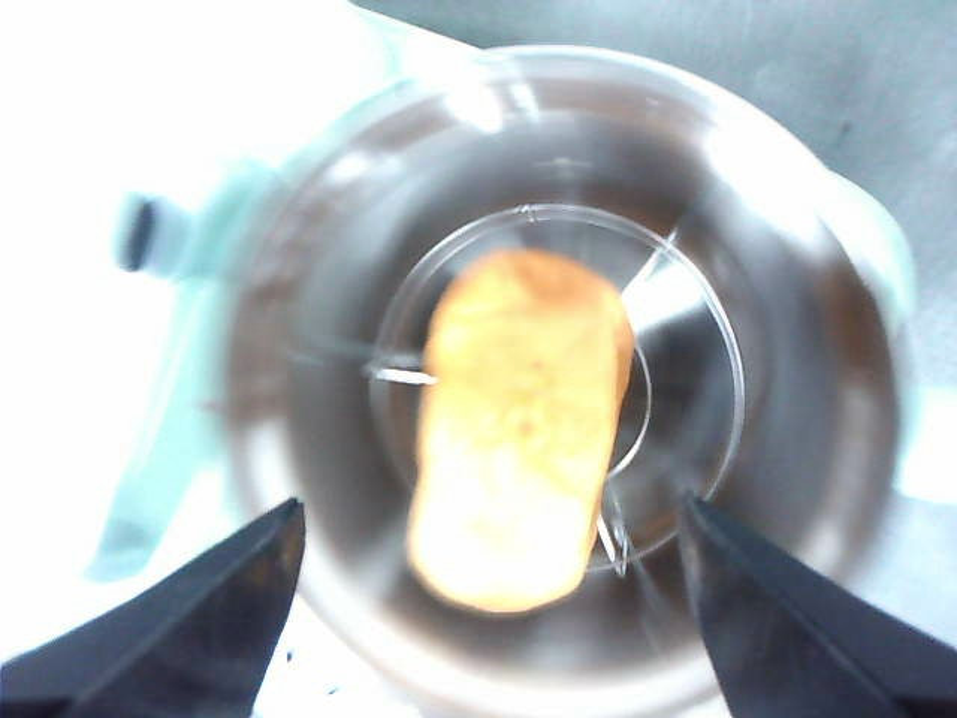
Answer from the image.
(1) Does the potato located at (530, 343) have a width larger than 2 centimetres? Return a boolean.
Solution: True
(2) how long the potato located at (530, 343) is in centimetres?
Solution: 9.2
